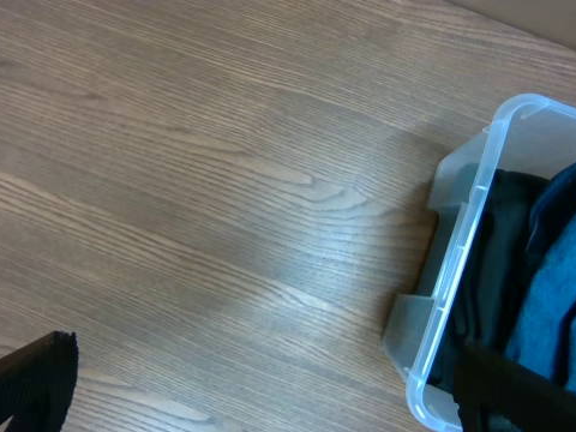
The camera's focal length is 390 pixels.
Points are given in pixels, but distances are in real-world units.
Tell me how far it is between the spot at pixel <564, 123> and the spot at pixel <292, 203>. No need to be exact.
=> ~10 inches
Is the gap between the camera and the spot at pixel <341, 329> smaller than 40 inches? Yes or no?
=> Yes.
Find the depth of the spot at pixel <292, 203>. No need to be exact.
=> That's 17 inches.
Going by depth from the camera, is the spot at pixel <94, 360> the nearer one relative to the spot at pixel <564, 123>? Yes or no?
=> No.
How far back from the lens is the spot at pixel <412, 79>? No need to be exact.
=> 18 inches, roughly.
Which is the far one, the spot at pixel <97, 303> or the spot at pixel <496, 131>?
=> Farther: the spot at pixel <97, 303>
